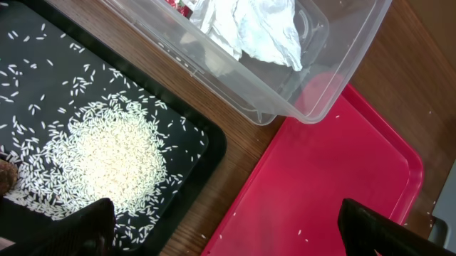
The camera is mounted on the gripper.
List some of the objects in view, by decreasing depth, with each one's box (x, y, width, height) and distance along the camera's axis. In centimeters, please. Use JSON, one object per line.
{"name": "brown object", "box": [48, 0, 408, 255], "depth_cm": 40.1}
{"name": "red tray", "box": [202, 85, 221, 171], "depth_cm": 33.2}
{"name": "clear plastic container", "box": [101, 0, 290, 125], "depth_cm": 30.2}
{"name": "white plastic bag", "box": [184, 0, 118, 71], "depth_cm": 28.8}
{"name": "white rice pile", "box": [6, 99, 161, 121], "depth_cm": 25.2}
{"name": "black tray", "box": [0, 0, 227, 255], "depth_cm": 22.7}

